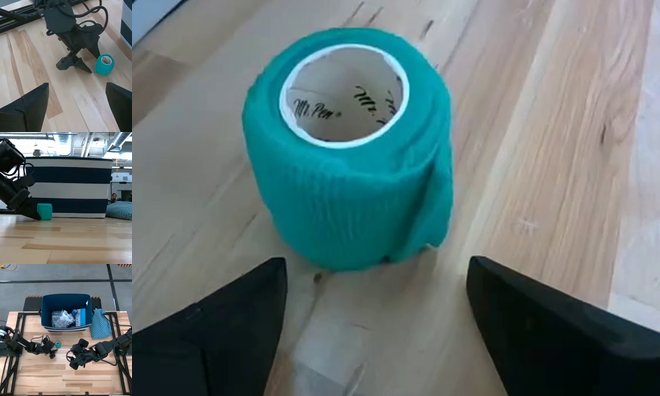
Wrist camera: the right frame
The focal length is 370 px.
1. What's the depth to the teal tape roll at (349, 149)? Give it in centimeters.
7.2 centimeters
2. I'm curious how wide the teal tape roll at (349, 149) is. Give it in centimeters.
4.4 centimeters
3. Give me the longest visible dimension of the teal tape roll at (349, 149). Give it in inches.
2.5 inches
